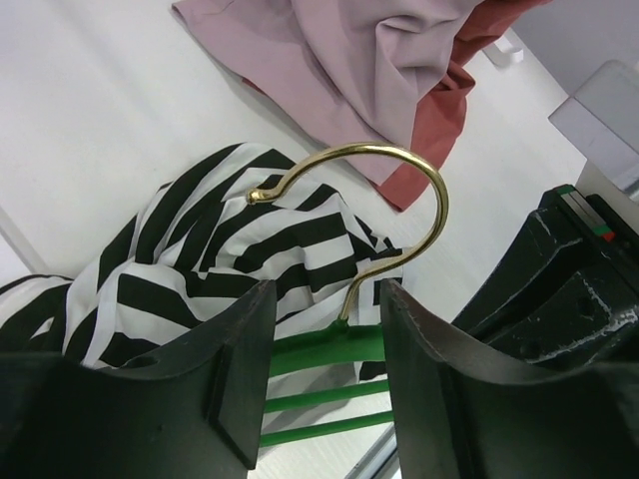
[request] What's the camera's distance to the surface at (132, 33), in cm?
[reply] Roughly 38.5 cm.
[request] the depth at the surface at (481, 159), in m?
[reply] It's 0.488 m away.
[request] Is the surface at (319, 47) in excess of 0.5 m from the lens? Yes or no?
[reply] No.
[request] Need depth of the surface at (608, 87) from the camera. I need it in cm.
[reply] Somewhere near 11.1 cm.
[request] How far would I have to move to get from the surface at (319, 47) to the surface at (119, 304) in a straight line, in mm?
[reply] I'd say 299 mm.
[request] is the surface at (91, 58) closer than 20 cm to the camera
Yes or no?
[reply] No.
